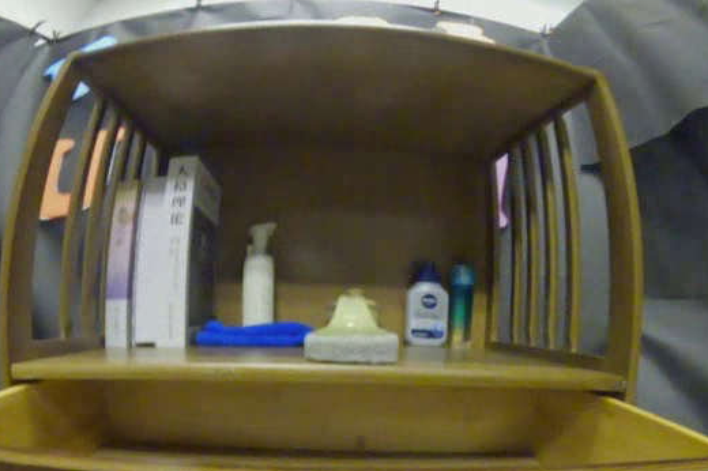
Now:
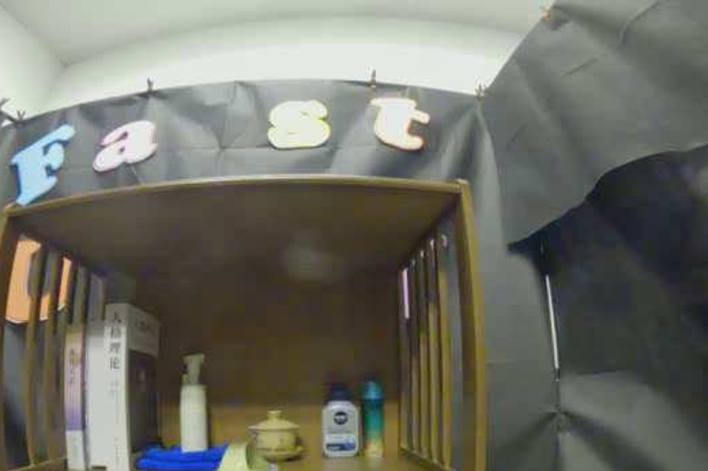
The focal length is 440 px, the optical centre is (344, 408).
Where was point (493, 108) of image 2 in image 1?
[562, 43]
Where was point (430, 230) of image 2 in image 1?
[548, 115]
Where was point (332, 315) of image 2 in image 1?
[421, 197]
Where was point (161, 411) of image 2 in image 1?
[218, 288]
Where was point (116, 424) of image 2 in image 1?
[172, 289]
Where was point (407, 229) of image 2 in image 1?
[519, 110]
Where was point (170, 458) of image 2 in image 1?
[235, 331]
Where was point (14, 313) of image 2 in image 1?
[48, 211]
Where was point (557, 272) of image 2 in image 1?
hidden
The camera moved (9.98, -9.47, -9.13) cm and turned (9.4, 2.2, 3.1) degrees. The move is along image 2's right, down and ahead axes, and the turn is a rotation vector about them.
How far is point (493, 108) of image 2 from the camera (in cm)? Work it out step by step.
Match in image 1: (562, 43)
Lens distortion: too large to triangulate
Depth by eye ≈ 100.4 cm
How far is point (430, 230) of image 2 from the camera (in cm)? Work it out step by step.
Match in image 1: (548, 115)
Lens distortion: too large to triangulate
Depth by eye ≈ 53.8 cm
